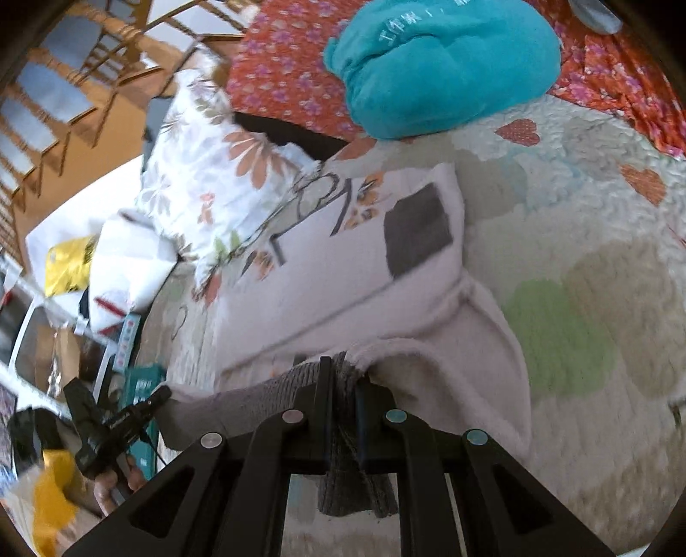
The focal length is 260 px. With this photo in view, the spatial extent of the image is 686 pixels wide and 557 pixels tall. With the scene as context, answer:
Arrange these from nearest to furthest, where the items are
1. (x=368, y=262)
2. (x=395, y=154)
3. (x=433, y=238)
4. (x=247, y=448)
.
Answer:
1. (x=247, y=448)
2. (x=433, y=238)
3. (x=368, y=262)
4. (x=395, y=154)

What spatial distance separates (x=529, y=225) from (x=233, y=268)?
0.530 metres

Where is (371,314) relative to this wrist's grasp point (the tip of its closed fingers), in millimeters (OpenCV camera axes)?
(27, -18, 102)

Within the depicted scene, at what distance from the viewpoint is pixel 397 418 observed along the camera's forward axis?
0.075m

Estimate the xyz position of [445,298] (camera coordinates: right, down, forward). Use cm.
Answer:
(8.1, 0.4, 18.9)

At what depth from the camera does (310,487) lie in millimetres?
189

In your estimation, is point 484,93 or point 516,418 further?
point 484,93

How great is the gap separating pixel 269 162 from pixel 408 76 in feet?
1.016

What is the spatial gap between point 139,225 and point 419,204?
91.0 centimetres

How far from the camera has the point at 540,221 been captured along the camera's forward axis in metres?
0.172

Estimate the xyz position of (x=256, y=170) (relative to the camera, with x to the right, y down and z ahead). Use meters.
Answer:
(-0.160, -0.236, 0.448)

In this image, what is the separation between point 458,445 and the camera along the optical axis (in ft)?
0.213

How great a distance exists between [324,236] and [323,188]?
0.127 meters

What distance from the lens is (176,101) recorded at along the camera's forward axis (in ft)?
1.169

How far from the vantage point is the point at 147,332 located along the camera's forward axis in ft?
2.230

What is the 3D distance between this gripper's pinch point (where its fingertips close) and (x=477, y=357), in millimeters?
100

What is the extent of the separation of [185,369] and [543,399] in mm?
602

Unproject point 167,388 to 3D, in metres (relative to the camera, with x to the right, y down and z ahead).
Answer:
(-0.208, 0.115, 0.253)

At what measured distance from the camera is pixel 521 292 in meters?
0.162

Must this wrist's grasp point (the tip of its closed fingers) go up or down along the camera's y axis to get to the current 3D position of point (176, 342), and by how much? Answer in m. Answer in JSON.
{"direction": "down", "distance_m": 0.094}

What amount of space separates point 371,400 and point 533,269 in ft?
0.546

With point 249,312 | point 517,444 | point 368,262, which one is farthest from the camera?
point 249,312

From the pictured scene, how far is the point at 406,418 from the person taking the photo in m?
0.074

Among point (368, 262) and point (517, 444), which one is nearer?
point (517, 444)

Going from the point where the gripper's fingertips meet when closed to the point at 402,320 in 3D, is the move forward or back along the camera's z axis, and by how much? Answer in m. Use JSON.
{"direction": "forward", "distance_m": 0.077}

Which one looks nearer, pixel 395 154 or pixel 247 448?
pixel 247 448

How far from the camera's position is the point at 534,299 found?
15.3 cm
